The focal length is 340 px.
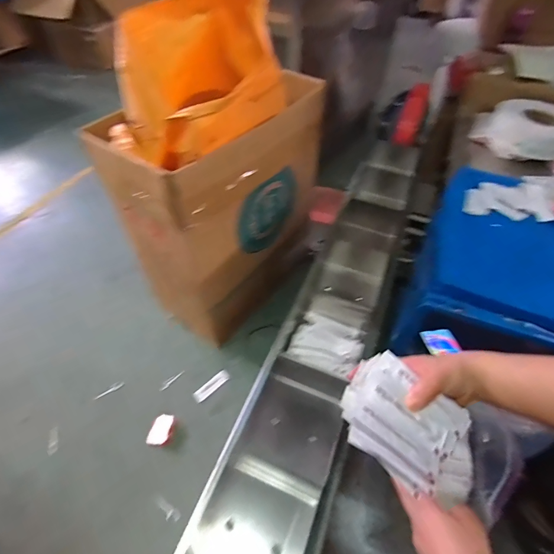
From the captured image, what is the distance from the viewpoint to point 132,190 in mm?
670

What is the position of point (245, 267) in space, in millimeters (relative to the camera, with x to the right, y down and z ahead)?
(-96, -29, 1054)

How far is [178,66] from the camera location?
753 mm

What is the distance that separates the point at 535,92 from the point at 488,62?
0.633ft

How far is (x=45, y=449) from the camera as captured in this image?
83.3 cm

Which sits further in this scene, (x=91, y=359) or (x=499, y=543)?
(x=91, y=359)

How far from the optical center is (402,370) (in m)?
0.393

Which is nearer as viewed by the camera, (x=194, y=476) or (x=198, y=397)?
(x=194, y=476)

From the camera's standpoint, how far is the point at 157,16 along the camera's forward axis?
677mm

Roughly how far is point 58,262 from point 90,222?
24.3cm

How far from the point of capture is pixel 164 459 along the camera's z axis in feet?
2.604

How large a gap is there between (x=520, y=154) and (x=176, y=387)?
113.0 centimetres

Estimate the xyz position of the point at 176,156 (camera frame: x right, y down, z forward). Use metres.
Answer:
(-0.171, -0.205, 0.583)

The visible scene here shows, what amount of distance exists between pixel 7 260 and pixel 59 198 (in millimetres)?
374

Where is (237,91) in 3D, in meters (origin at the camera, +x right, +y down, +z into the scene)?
(-0.064, -0.306, 0.563)

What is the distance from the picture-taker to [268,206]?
835mm

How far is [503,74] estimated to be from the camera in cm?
111.5

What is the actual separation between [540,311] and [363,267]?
44.3 centimetres

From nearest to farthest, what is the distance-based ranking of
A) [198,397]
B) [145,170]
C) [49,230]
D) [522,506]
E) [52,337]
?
[145,170]
[522,506]
[198,397]
[52,337]
[49,230]

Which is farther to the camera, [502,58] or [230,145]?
[502,58]

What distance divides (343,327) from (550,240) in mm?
494

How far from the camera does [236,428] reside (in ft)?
1.845

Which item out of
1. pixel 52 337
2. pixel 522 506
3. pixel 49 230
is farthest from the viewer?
pixel 49 230
